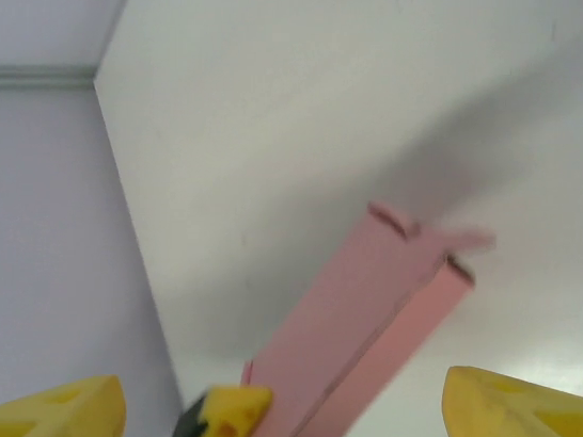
- Out of the surface at x=59, y=35 and the surface at x=81, y=393, which is closer in? Reply in plain English.
- The surface at x=81, y=393 is closer.
- What distance separates the surface at x=1, y=80 from the camera? Reply in plain English.
- Estimated at 67.4 cm.
- Estimate how far from the lens the surface at x=205, y=309 is. Reply in plain English.
- 58.8 cm, roughly.
- Guess how far the surface at x=540, y=219 is from the lens. Reply in plain English.
- Estimated at 22.3 cm.
- How far from the surface at x=540, y=219 is the surface at x=205, y=309? Reply in plain English.
- Around 46.3 cm.
